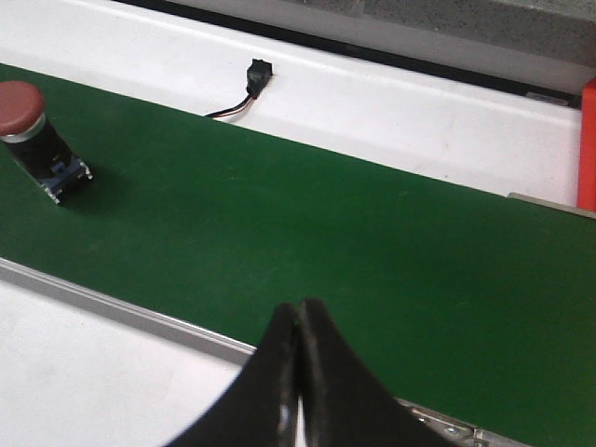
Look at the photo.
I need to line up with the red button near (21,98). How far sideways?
0.15 m to the left.
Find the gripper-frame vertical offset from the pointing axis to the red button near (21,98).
0.04 m up.
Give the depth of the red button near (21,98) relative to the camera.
0.25 m.
